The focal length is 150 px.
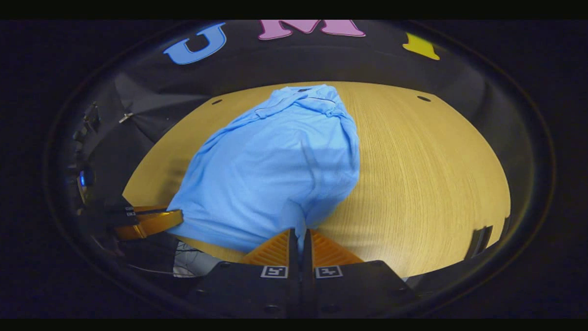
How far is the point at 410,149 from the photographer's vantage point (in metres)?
0.22

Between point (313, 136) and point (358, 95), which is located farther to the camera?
point (358, 95)

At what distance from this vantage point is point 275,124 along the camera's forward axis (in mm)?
327

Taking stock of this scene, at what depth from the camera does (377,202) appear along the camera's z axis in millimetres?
171

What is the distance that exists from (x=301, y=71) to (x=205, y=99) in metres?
0.63

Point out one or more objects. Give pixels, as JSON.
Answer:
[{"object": "table", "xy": [424, 161]}]

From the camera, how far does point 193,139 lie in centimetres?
40.8

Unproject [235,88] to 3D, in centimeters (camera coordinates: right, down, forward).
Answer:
(-33.7, -51.1, 67.4)

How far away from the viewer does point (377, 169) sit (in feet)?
0.68

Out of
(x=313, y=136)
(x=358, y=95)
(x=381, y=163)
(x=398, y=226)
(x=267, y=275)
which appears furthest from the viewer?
(x=358, y=95)

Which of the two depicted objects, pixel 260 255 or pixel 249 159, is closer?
pixel 260 255

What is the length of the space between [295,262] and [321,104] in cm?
36.3

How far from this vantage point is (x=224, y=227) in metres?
0.17

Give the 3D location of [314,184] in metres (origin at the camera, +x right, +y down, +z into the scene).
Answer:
(0.028, 0.029, 0.201)

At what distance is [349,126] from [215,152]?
282mm

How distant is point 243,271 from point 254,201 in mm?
141

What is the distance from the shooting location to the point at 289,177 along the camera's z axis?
21.6 cm

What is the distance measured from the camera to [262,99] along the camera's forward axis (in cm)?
49.0
